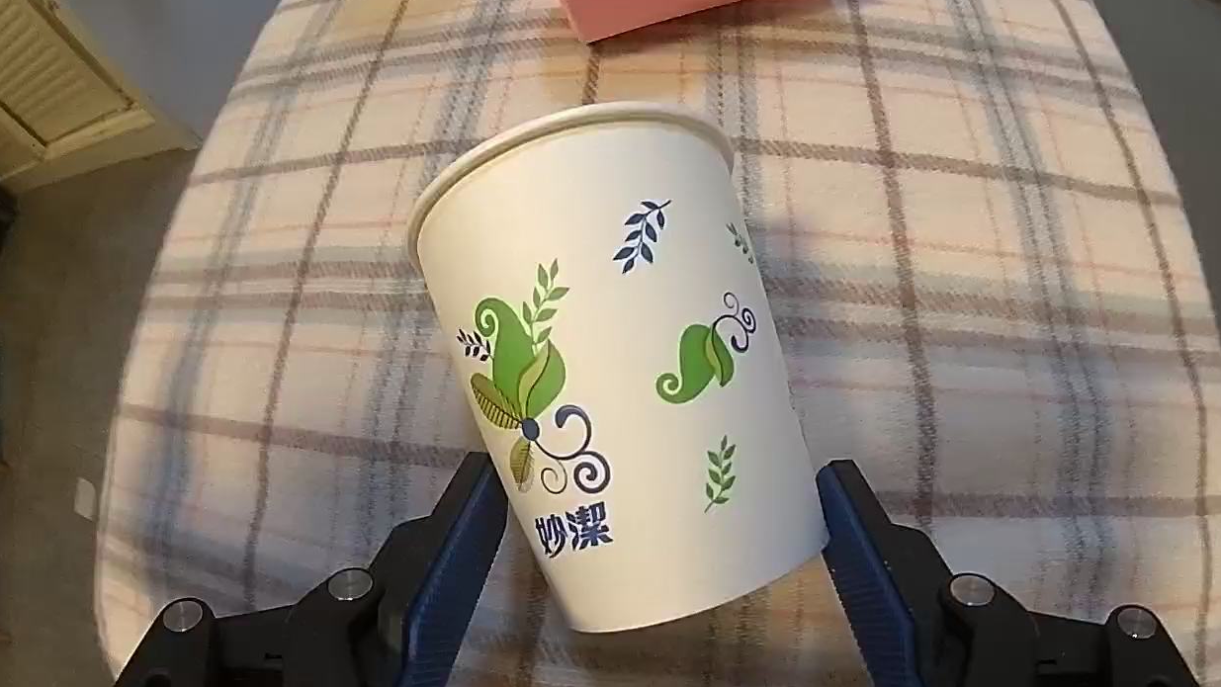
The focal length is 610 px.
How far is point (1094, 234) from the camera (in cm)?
15.3
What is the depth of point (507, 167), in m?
0.10
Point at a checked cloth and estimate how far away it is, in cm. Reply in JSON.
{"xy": [977, 258], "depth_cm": 15.5}
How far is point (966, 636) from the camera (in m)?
0.07
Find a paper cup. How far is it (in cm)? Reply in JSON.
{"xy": [581, 254], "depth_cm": 9.3}
